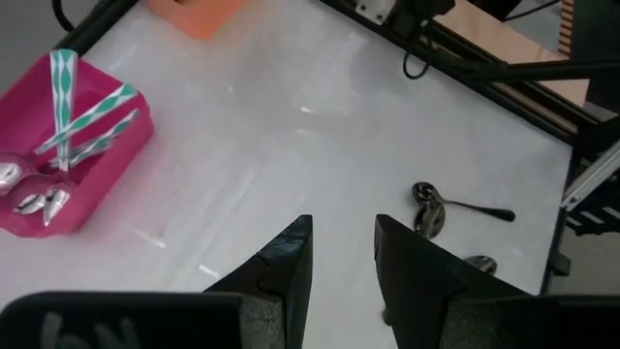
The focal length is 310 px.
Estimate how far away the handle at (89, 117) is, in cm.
34.4
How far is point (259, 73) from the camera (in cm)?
46.4
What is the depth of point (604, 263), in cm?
124.4
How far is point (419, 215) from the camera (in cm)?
43.2
